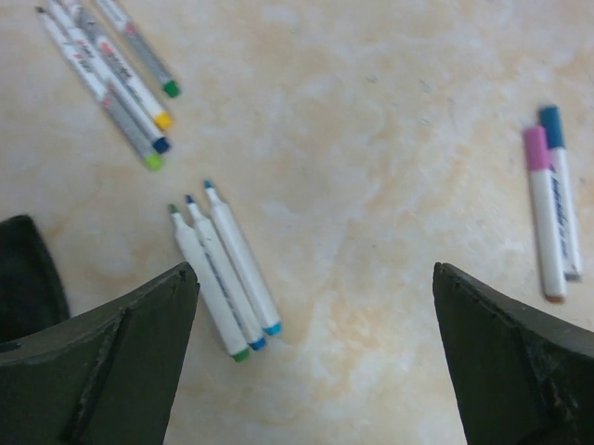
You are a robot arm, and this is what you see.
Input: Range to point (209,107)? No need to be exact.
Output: Roughly 28cm from the viewpoint.
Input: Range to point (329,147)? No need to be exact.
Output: Roughly 28cm from the viewpoint.
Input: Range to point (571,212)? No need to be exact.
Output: Roughly 26cm from the viewpoint.
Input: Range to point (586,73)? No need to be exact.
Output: Roughly 28cm from the viewpoint.
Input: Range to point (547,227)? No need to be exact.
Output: Roughly 27cm from the viewpoint.
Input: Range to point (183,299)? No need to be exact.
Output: Roughly 13cm from the viewpoint.
